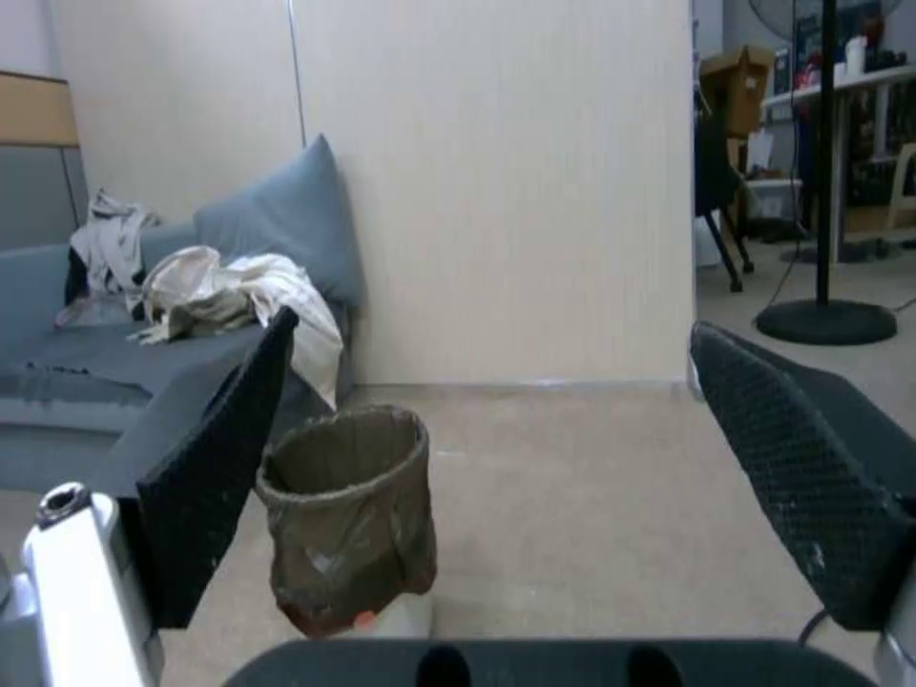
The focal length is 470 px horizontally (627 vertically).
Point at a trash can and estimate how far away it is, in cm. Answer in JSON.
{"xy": [354, 532], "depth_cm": 59.2}
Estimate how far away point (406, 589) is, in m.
0.628
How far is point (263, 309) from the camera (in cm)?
138.7
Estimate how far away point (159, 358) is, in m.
1.212
